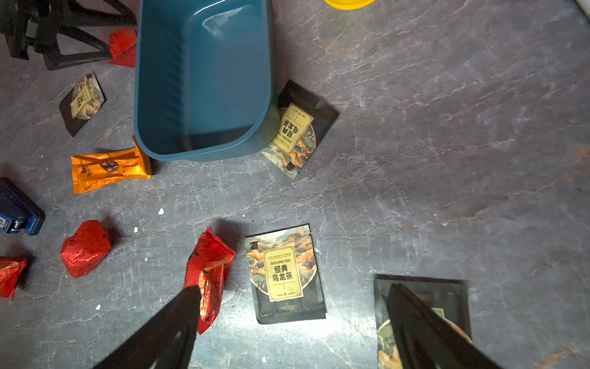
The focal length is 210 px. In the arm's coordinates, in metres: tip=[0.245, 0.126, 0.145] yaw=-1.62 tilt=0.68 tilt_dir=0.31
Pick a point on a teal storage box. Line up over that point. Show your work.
Teal storage box: at (207, 112)
Where the gripper would land: (326, 252)
Gap right in the picture ≈ -0.157 m
Gap up in the picture ≈ 0.166 m
Picture right, in the arm's axes = (cos(yaw), sin(yaw)) = (cos(-1.62), sin(-1.62)) = (-0.049, -0.999)
Picture up, in the arm's axes = (-sin(yaw), cos(yaw)) = (0.999, -0.049)
Move = gap right * picture right + gap up * picture up = -0.157 * (-0.049, -0.999) + 0.166 * (0.999, -0.049) = (0.174, 0.149) m
New position = tip + move = (0.245, 0.126) + (0.174, 0.149) = (0.419, 0.275) m
Length of the move = sqrt(0.174^2 + 0.149^2) = 0.229 m
Lined up already (within 0.02 m)? 0.229 >= 0.02, so no
